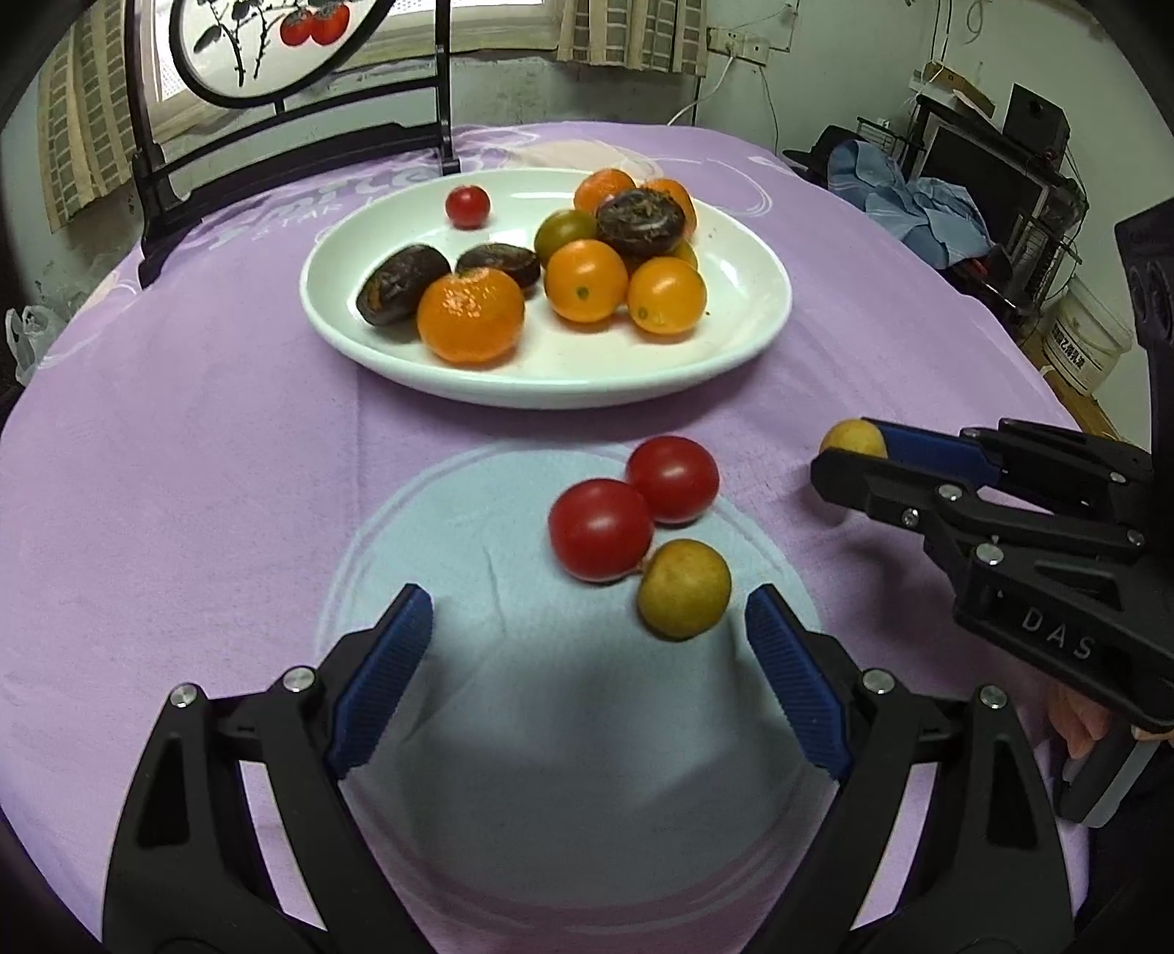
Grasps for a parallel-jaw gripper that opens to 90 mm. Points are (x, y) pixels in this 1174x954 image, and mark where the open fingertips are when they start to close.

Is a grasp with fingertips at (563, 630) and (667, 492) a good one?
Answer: No

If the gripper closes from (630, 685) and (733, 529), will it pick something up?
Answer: Yes

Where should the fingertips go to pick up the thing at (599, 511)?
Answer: [[495, 557], [763, 575]]

